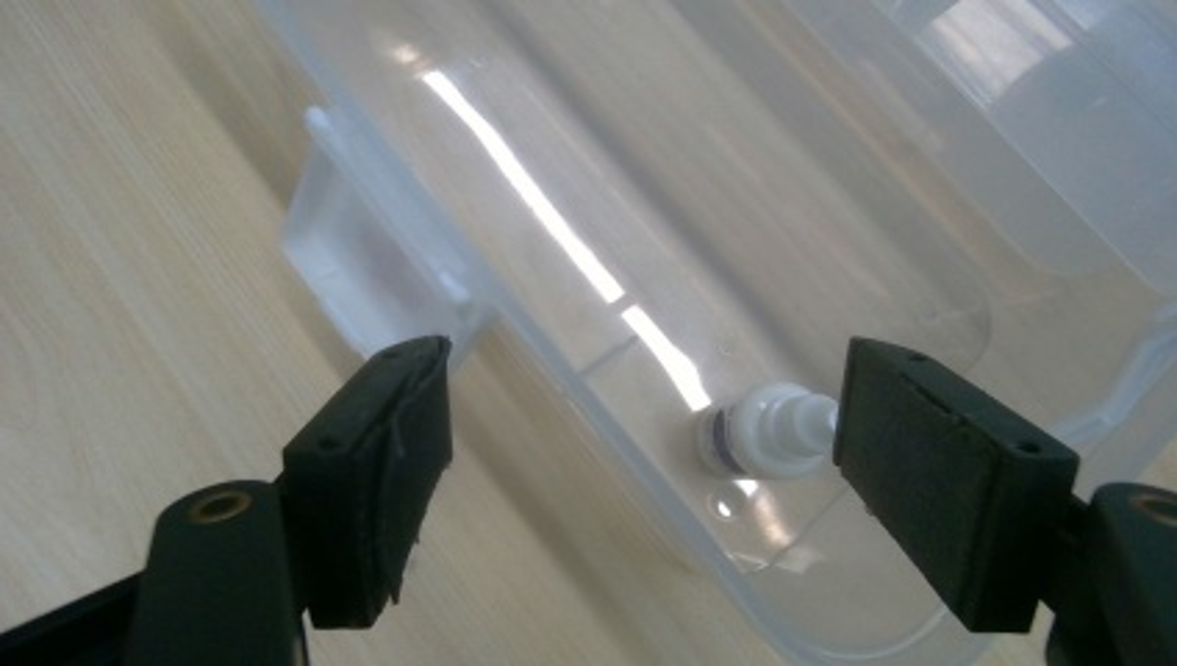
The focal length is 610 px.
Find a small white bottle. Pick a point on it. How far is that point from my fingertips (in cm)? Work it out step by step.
Where the fingertips would meet: at (635, 367), depth ≈ 11.2 cm
Small white bottle: at (767, 437), depth ≈ 17.9 cm
Ahead = object depth - fingertip depth = 17.9 - 11.2 = 6.7 cm
Right of the fingertips ≈ 4.5 cm
Down from the fingertips ≈ 2.5 cm
Distance = √(ahead² + right² + down²) = √(6.7² + 4.5² + 2.5²) = 8.4 cm
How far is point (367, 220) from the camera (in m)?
0.169
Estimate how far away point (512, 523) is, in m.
0.223
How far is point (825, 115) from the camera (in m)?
0.273
